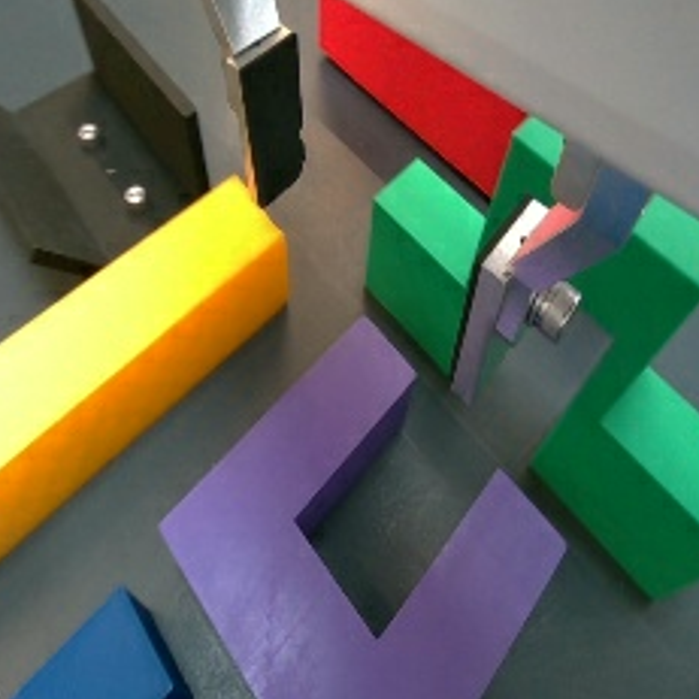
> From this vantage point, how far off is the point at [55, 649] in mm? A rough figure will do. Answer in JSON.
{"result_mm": 164}
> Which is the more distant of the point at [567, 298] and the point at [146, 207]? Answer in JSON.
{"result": "point at [146, 207]"}
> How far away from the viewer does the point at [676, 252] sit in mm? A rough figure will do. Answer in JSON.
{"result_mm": 126}
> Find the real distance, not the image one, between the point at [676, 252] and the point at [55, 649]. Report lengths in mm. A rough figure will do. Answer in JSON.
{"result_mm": 220}
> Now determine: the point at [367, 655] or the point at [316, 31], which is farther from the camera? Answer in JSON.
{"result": "point at [316, 31]"}
